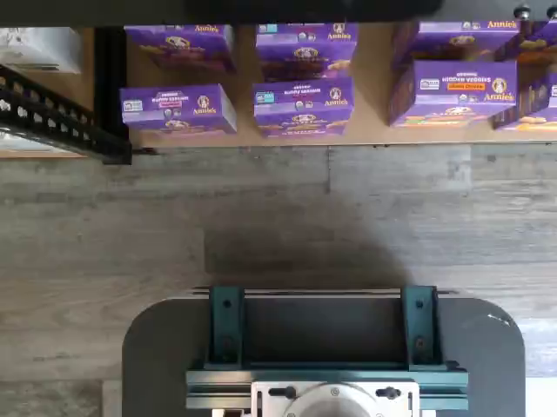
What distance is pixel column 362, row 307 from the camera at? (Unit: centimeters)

67.1 cm

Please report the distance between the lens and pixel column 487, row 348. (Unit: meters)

0.661 m

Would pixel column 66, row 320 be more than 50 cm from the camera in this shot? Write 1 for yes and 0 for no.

1

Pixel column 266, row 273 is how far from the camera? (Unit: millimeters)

1003 mm

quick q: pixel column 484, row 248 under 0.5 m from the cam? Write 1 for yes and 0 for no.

0

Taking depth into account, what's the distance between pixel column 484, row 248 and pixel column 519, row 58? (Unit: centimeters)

34.1 cm

